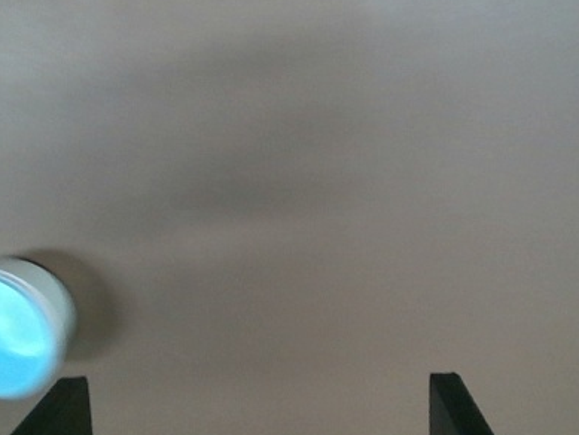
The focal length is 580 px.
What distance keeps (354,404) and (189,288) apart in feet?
0.618

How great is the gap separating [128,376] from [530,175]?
1.366 feet

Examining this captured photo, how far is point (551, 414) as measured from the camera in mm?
523

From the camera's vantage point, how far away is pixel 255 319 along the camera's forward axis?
53.5 centimetres

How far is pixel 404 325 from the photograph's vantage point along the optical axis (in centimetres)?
51.4

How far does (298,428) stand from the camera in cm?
57.0

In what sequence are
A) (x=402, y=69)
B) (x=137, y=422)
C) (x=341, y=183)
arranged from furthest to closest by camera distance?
1. (x=137, y=422)
2. (x=341, y=183)
3. (x=402, y=69)

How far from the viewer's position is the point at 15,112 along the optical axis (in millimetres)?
500

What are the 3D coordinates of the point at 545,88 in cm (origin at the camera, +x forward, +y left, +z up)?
(42.5, -19.4, 9.7)

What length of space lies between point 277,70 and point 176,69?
0.275ft

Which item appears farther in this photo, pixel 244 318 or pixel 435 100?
pixel 244 318

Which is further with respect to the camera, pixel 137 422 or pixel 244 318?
pixel 137 422

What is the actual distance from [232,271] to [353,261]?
0.108 meters

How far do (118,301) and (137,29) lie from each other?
9.94 inches

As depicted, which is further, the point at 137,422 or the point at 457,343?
the point at 137,422

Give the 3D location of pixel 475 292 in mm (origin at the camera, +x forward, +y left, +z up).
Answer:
(492, -158, -63)

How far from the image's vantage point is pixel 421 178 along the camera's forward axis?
18.29 inches

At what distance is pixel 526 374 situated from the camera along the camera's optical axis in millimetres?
512

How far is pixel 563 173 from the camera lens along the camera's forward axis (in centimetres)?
44.5

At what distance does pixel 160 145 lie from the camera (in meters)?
0.490

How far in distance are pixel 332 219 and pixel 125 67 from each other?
0.214 meters

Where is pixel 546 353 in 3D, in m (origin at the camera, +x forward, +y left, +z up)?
(0.502, -0.223, -0.117)

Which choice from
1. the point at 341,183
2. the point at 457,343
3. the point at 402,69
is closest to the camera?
the point at 402,69
